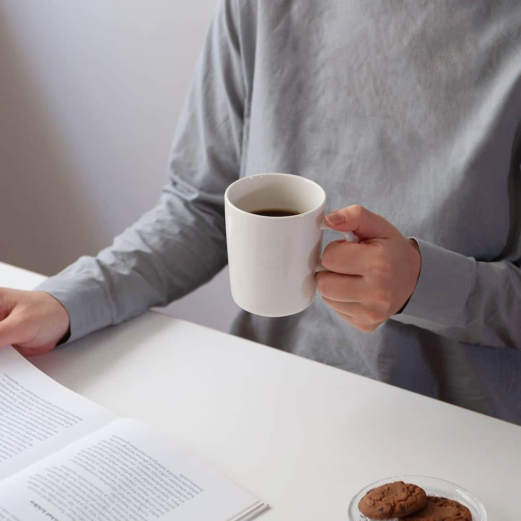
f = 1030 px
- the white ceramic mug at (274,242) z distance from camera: 79 centimeters
